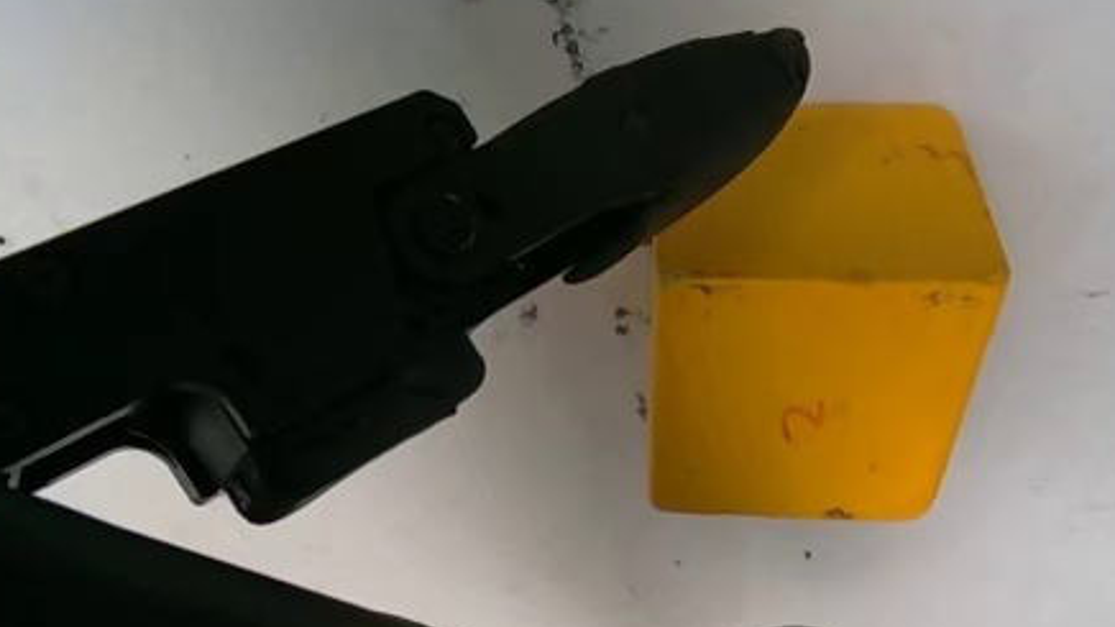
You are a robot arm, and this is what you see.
Judging by the image, how wide do you think the yellow block is? Report lengths in cm. Answer: About 4.7 cm.
Need the yellow block's length. Report lengths in cm. Answer: About 6.6 cm.
What is the distance between the camera and the yellow block? Report lengths in cm. Answer: About 13.6 cm.
